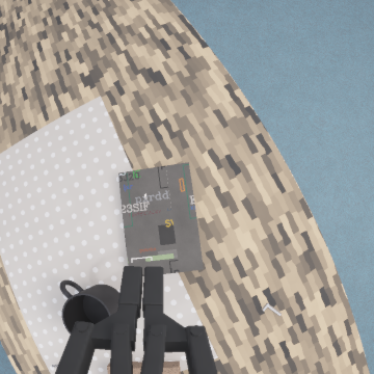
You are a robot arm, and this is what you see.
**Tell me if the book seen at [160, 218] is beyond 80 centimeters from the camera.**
No.

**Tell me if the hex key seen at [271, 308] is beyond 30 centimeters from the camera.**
Yes.

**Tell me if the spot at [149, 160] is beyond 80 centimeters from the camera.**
No.

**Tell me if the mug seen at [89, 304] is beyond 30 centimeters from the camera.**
Yes.

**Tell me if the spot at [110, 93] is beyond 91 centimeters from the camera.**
No.

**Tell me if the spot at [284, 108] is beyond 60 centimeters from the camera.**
Yes.

